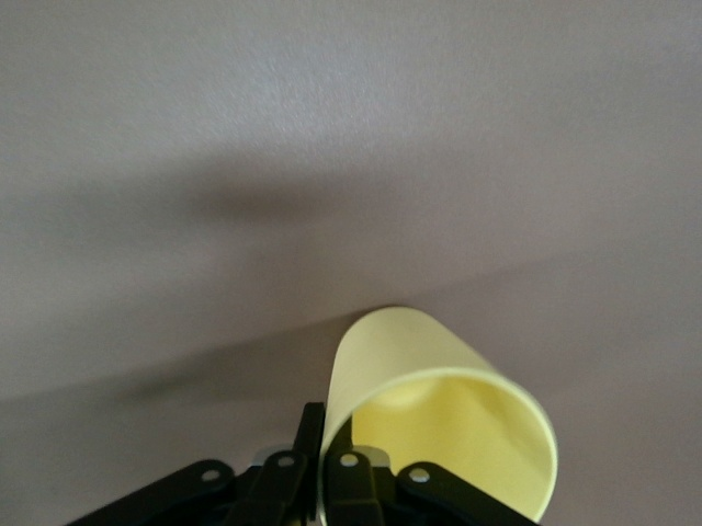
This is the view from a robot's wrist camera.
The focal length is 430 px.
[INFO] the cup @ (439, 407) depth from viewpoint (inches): 8.3
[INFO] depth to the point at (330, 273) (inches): 7.7
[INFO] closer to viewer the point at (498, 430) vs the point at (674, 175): point at (498, 430)
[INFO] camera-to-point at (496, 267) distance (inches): 8.2
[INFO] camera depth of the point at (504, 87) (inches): 7.2
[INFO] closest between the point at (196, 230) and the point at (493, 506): point at (493, 506)
